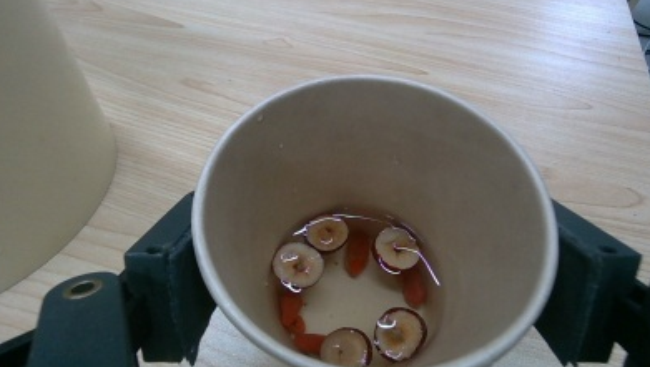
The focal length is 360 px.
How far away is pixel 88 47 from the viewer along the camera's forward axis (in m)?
0.246

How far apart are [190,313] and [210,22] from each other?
247 mm

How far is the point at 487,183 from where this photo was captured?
0.084 meters

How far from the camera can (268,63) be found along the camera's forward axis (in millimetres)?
234

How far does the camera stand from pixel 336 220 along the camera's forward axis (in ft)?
0.439

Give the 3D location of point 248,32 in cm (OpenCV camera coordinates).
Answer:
(-5.4, -10.7, 25.6)

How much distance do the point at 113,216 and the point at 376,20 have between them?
21.5 cm

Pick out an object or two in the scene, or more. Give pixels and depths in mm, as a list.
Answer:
- cup wall (378, 146): 102 mm

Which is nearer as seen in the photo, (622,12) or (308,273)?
(308,273)

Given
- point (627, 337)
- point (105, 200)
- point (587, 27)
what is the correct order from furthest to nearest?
1. point (587, 27)
2. point (105, 200)
3. point (627, 337)

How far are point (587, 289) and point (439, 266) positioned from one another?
54 millimetres

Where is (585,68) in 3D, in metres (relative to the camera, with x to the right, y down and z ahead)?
(0.171, -0.075, 0.232)

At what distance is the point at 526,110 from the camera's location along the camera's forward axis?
208mm

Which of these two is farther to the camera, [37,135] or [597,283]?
[37,135]

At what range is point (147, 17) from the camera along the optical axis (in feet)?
0.882

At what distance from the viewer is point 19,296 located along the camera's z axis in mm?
145

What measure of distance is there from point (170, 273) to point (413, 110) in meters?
0.065

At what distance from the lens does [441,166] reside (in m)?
0.095
